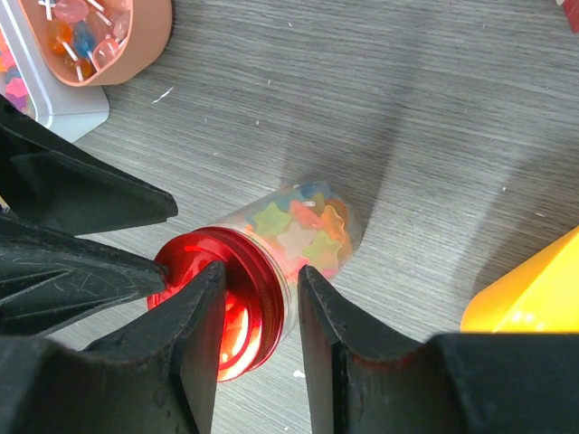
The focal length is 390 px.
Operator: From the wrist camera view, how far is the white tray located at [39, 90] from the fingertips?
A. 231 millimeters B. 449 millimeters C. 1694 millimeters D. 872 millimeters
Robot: A
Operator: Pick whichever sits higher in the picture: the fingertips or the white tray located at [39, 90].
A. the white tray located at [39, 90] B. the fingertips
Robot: A
